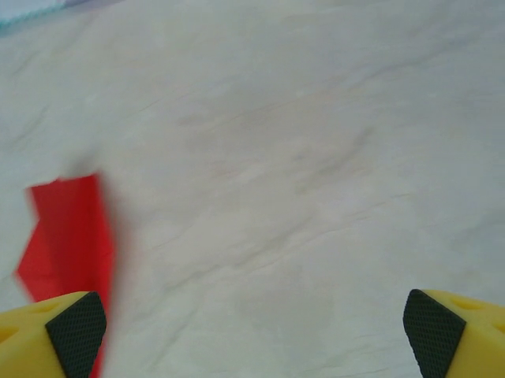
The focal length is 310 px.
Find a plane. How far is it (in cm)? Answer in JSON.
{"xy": [69, 236], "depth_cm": 27.7}
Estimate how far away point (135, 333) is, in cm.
27.5
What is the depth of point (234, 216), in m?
0.291
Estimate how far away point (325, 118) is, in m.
0.305
